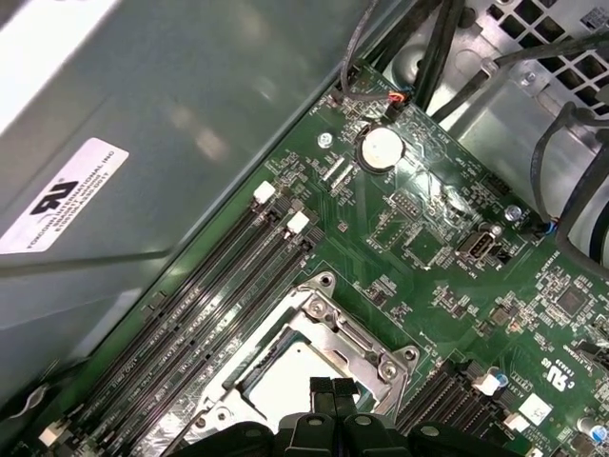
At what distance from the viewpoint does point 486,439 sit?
17.8cm

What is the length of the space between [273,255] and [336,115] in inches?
3.01

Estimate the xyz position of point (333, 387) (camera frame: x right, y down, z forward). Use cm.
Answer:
(1.1, 5.7, 14.0)

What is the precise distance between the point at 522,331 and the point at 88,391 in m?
0.219

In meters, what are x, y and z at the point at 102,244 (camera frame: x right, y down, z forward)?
(-0.059, 0.003, 0.109)

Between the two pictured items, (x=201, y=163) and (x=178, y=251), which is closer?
(x=201, y=163)

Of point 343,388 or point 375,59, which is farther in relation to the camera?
point 375,59

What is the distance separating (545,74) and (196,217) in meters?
0.195

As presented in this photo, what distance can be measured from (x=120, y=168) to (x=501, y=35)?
8.07 inches

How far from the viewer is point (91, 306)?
0.151 meters

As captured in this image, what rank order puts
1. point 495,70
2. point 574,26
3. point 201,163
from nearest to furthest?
1. point 201,163
2. point 574,26
3. point 495,70

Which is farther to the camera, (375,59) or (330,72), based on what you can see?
(375,59)

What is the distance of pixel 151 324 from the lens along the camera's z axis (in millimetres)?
185

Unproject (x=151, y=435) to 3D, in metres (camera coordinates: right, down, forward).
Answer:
(-0.076, 0.101, 0.186)

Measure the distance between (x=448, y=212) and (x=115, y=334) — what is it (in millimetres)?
177

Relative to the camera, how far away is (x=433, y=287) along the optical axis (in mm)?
188

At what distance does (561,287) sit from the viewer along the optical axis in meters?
0.188

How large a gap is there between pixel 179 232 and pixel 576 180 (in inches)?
8.21

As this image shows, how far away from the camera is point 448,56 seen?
207 mm

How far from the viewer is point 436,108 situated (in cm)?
20.3

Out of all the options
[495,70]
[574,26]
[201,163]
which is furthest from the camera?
[495,70]

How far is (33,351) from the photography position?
13.4 centimetres

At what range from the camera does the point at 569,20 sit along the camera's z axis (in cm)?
16.6
